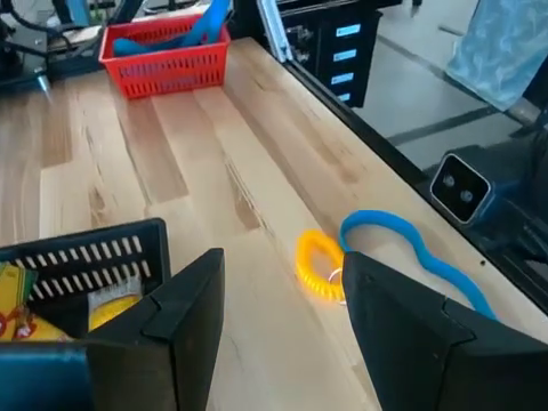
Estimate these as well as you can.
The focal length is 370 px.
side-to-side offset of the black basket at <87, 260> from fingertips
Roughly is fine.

left: 12 cm

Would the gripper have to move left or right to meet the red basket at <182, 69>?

left

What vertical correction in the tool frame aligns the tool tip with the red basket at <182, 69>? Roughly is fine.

up: 6 cm

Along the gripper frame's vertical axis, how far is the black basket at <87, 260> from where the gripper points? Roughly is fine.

down: 6 cm

